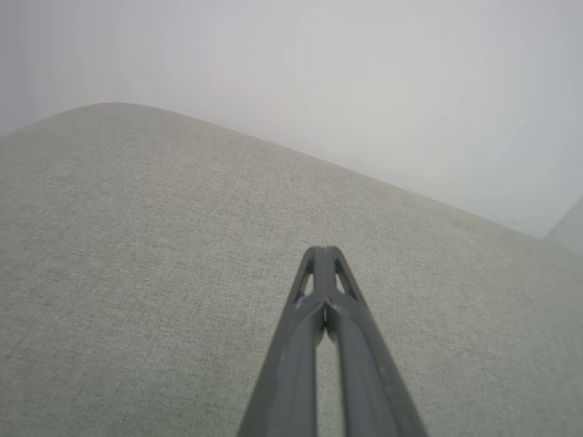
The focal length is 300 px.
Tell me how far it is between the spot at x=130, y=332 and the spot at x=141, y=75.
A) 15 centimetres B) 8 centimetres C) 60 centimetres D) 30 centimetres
C)

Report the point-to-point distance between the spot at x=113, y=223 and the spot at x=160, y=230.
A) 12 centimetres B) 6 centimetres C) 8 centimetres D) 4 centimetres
D)

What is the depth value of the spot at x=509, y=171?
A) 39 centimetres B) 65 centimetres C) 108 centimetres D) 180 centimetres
B)

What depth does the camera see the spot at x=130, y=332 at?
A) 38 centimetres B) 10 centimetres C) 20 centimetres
C)

